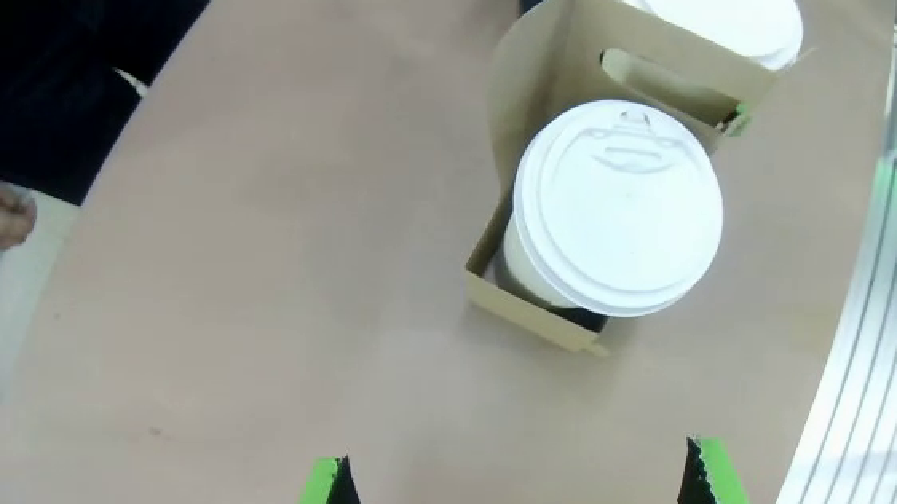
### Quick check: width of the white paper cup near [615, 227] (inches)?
About 3.4 inches.

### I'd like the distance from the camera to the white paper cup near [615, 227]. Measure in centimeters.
About 22.3 centimeters.

